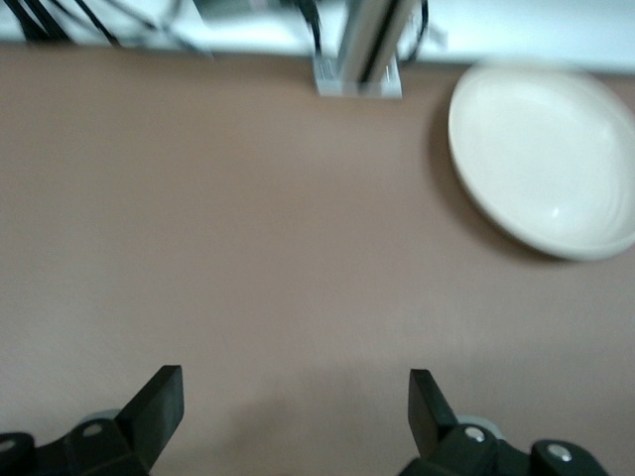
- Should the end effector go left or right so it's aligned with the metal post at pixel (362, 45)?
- right
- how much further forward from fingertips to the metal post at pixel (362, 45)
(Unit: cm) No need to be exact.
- around 16 centimetres
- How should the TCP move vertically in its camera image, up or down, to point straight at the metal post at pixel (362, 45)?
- up
